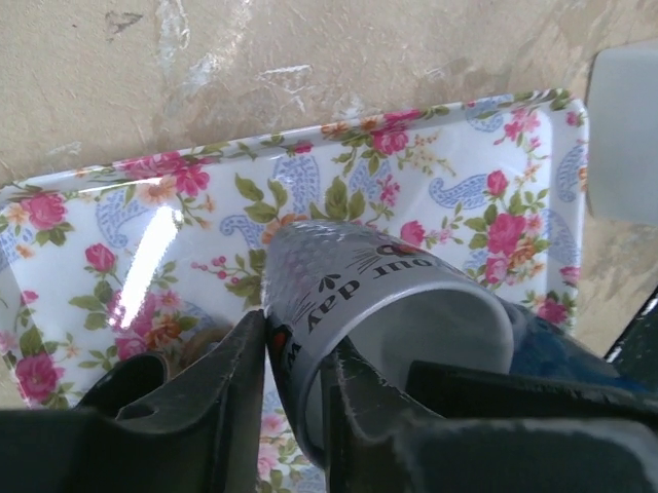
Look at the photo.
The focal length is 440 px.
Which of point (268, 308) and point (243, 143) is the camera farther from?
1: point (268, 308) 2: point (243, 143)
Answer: 2
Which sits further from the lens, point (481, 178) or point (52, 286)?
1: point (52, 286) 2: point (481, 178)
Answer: 2
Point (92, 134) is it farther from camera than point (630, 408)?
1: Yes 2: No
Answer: 1
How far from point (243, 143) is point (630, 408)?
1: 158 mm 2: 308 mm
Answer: 1
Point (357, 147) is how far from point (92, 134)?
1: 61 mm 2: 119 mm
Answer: 2
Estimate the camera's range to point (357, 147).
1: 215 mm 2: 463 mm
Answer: 1
